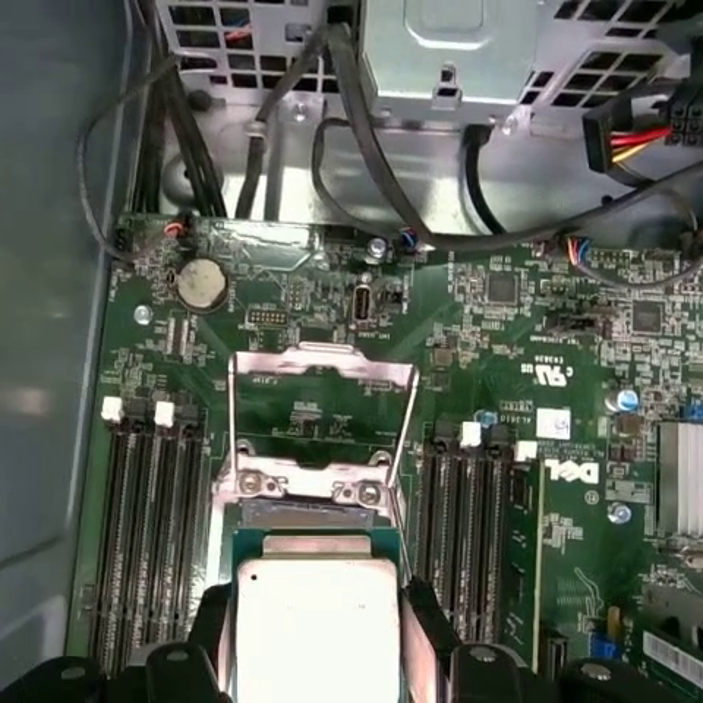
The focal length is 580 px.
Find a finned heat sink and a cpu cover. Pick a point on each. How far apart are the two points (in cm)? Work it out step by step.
Finned heat sink: pixel (699, 478), depth: about 21.6 cm
Cpu cover: pixel (322, 363), depth: about 22.9 cm
Gap across the image: about 14.7 cm
Depth gap = 22.9 - 21.6 = 1.3 cm
Total distance = sqrt(gap across the image^2 + depth gap^2) = sqrt(14.7^2 + 1.3^2) = 14.8 cm
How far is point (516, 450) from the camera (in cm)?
21.1
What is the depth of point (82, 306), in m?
0.226
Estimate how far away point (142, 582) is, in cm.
22.7
